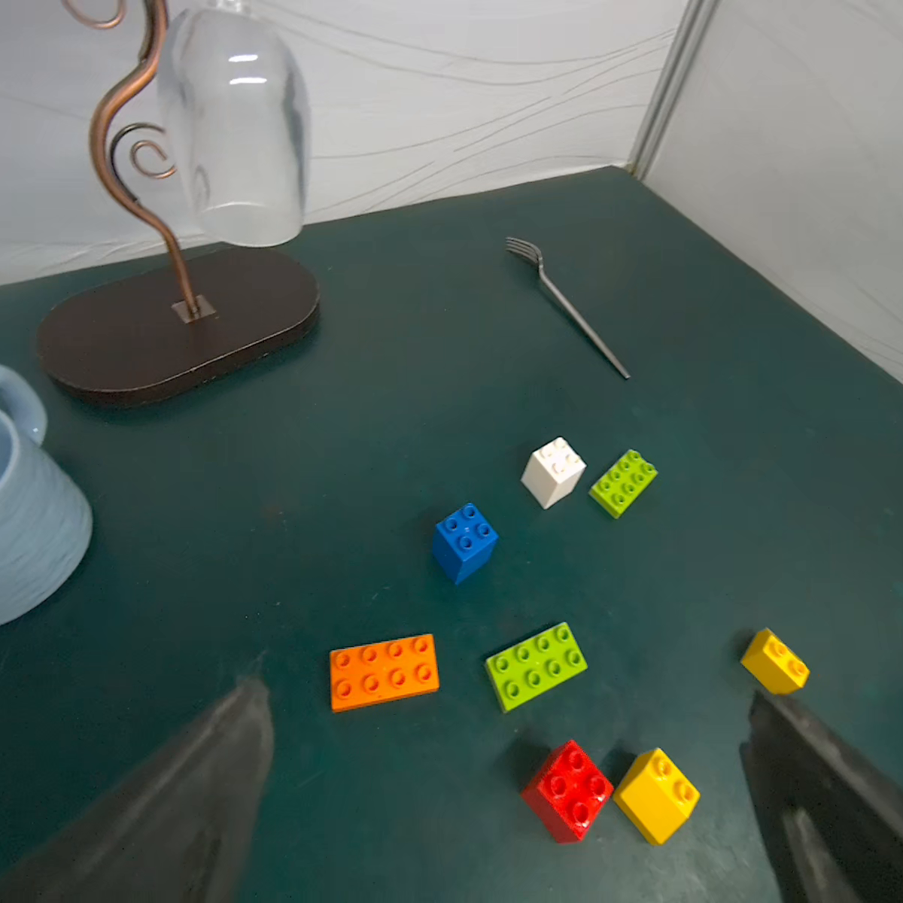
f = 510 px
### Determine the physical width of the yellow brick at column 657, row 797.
3.9 cm

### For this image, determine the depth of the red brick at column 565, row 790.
26.7 cm

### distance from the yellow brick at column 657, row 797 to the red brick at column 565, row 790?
6.1 cm

